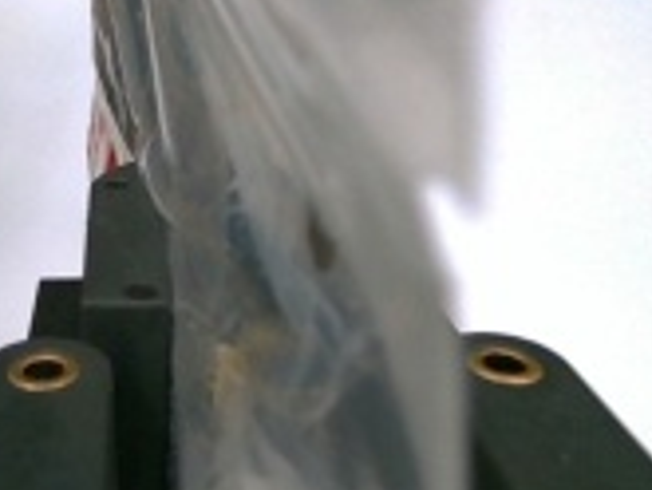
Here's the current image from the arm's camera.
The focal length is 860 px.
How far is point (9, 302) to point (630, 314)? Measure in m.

roughly 0.260 metres

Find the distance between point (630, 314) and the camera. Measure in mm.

roughly 396 millimetres

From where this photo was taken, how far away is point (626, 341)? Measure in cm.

roughly 38.6 centimetres

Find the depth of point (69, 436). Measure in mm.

roughly 65 millimetres

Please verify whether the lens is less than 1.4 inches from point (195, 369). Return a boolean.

false

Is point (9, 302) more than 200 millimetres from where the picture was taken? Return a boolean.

true

